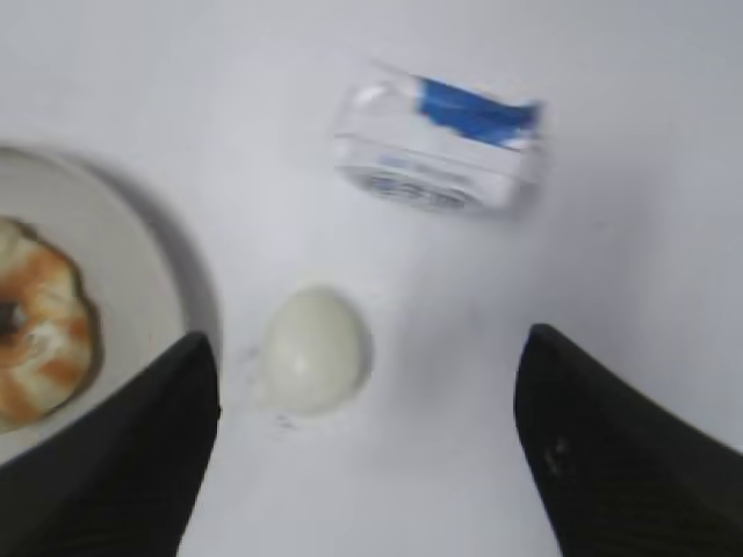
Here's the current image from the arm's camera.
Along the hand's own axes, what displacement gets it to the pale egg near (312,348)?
left: 23 mm / down: 70 mm / forward: 117 mm
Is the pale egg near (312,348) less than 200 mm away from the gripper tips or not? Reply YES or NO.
YES
